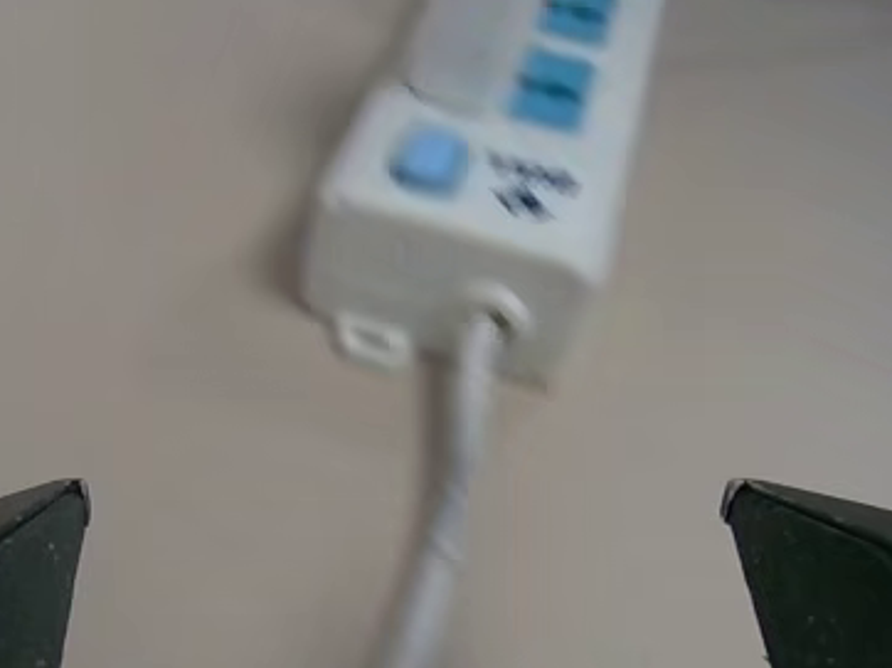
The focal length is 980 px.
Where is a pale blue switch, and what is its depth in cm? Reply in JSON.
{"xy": [427, 163], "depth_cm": 18.7}
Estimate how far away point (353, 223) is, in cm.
18.3
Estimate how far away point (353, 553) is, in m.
0.171
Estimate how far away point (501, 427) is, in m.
0.196
